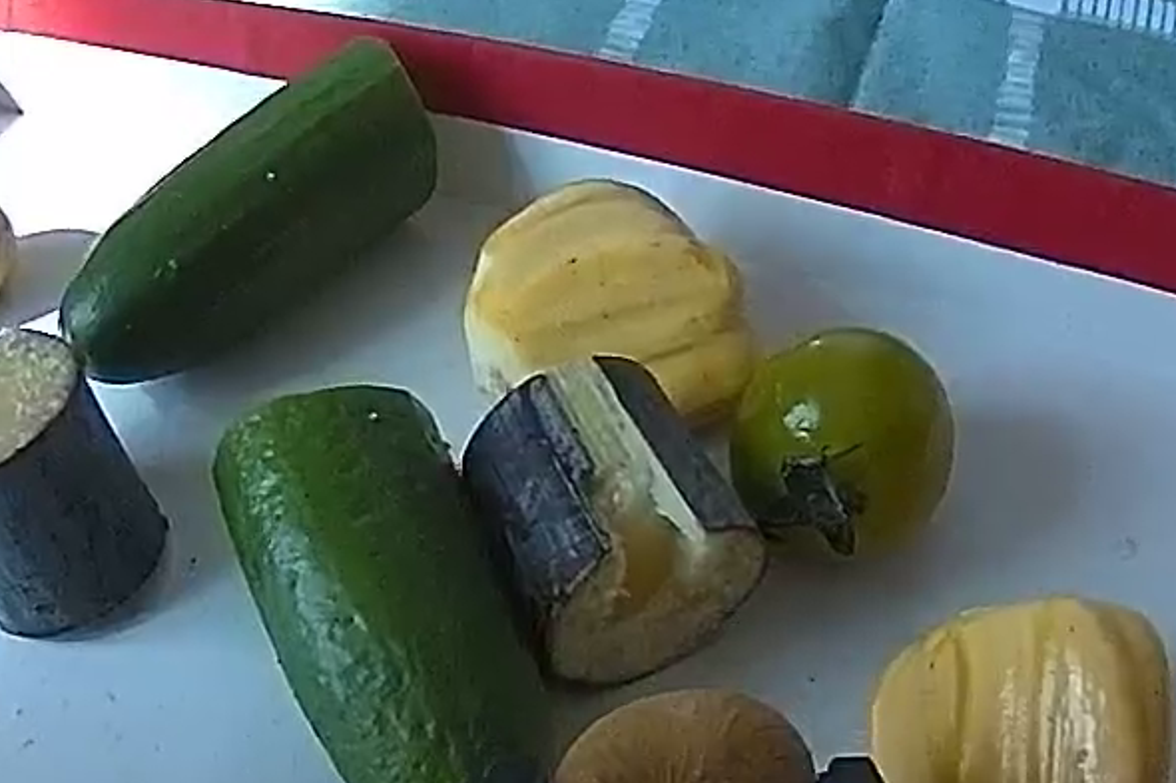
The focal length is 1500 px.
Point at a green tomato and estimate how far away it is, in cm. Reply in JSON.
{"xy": [842, 455], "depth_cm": 21.1}
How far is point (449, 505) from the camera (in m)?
0.202
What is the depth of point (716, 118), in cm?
26.2
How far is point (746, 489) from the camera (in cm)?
21.9
